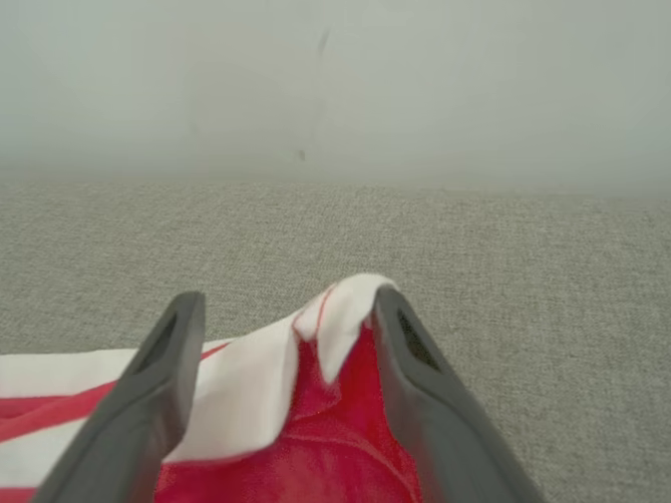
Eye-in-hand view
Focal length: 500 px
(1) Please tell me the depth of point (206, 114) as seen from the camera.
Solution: That's 15.3 inches.
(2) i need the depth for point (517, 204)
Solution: Depth: 6.6 inches.
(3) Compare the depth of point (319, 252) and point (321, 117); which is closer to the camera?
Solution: Looks like point (319, 252).
